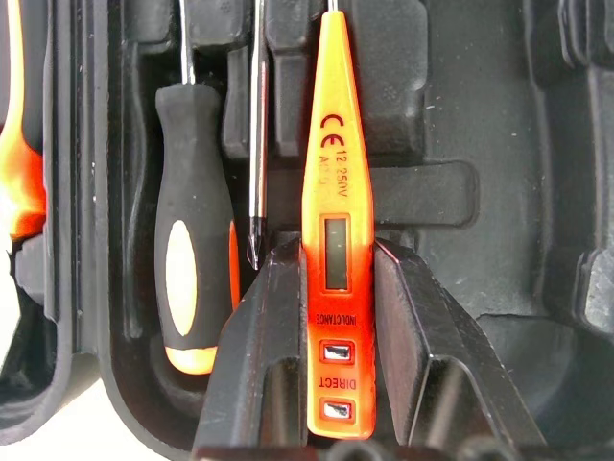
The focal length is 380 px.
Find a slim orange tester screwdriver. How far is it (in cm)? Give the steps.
Location: (338, 197)
Edges: (302, 219), (373, 219)
Size in the image = 373 - 302 = 71 px
Actual size ≈ 1.8 cm
Depth = focal length × actual size / size in the image = 380 × 1.8 / 71 = 9.6 cm
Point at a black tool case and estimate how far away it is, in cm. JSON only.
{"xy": [486, 95], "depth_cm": 10.5}
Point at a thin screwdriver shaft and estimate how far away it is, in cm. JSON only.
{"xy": [259, 98], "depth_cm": 10.4}
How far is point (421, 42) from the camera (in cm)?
9.5
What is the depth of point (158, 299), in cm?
10.4
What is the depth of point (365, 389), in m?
0.095
